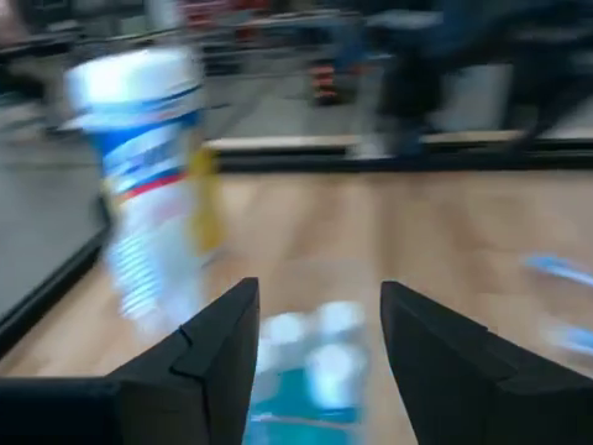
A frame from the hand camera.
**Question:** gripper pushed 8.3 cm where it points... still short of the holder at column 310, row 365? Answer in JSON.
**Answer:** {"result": true}

